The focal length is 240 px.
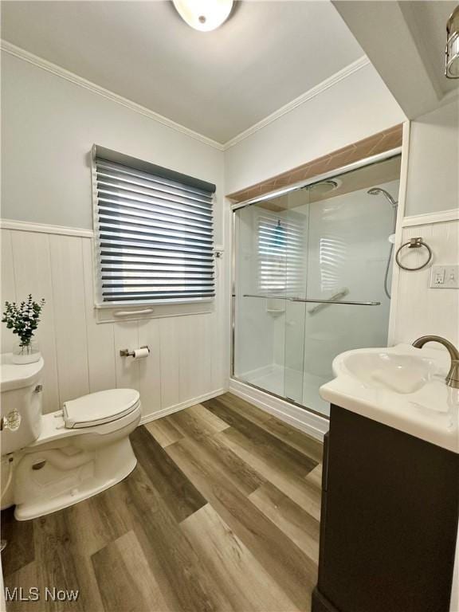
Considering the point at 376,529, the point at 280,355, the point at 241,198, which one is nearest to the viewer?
the point at 376,529

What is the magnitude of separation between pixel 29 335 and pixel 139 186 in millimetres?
1219

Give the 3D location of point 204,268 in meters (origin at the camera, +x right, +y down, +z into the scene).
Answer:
(-0.23, -0.35, 2.21)

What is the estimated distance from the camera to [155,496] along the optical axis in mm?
1294

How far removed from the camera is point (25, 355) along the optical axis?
1.23 meters

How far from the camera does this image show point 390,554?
25.3 inches

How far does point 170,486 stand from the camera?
1.36 meters

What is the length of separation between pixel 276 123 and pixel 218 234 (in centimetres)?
97

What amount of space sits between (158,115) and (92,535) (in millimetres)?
2611

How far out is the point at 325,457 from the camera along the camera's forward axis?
0.77m

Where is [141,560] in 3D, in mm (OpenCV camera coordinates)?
(-365, 1056, 998)

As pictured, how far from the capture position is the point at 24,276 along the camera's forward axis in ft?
4.61

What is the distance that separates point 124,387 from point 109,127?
1.86 meters

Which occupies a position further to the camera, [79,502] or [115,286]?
[115,286]

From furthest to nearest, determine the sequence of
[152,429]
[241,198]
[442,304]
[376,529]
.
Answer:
[241,198]
[152,429]
[442,304]
[376,529]

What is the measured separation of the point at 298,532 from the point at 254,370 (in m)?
1.59

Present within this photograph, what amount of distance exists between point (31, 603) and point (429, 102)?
8.64 ft

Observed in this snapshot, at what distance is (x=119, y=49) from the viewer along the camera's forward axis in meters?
1.33

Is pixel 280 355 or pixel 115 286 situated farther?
pixel 280 355

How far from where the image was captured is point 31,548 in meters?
1.04

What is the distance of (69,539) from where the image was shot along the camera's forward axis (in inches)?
42.5

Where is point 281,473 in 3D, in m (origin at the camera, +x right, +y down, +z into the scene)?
(0.32, 1.01, 1.45)

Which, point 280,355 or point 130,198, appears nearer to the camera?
point 130,198
